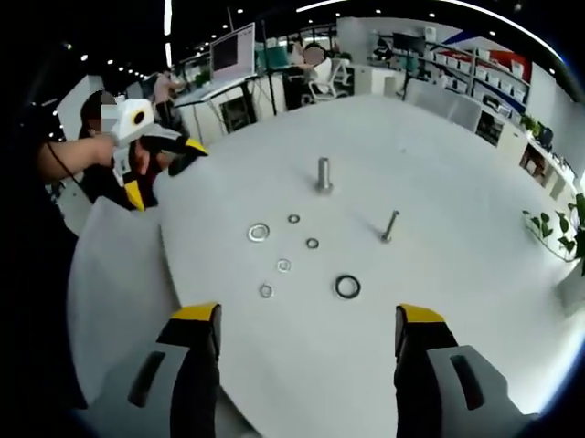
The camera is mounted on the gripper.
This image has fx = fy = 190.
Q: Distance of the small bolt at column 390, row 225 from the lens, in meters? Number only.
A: 0.240
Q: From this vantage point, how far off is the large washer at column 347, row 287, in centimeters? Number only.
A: 22.9
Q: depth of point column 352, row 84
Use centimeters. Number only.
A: 282.7
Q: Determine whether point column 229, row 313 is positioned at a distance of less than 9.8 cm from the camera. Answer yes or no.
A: no
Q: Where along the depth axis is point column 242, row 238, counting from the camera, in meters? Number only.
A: 0.296
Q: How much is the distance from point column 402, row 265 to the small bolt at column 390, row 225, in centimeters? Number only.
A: 6.0
